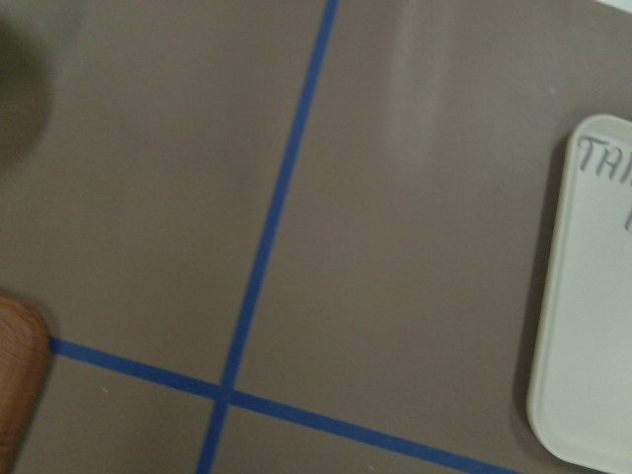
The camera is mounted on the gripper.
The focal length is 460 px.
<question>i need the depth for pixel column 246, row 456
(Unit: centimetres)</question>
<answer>31.3</answer>
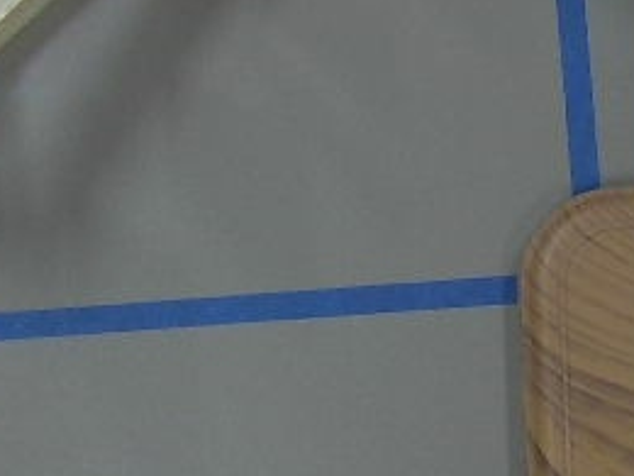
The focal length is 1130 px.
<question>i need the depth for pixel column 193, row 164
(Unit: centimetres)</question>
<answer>40.6</answer>
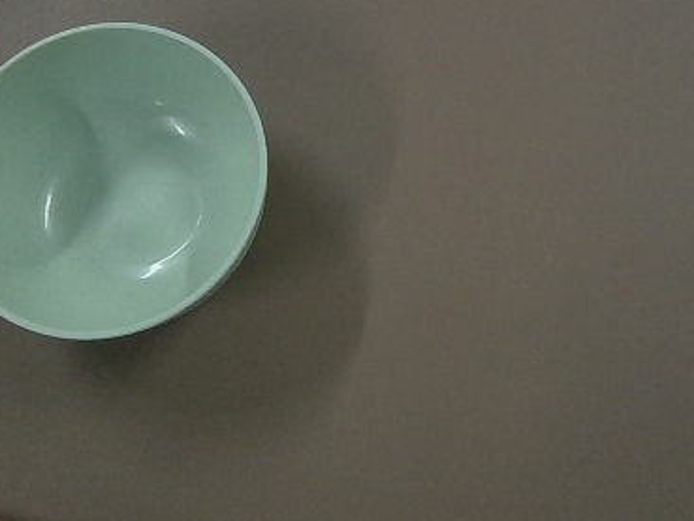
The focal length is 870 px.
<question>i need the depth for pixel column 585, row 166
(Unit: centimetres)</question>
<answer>40.0</answer>
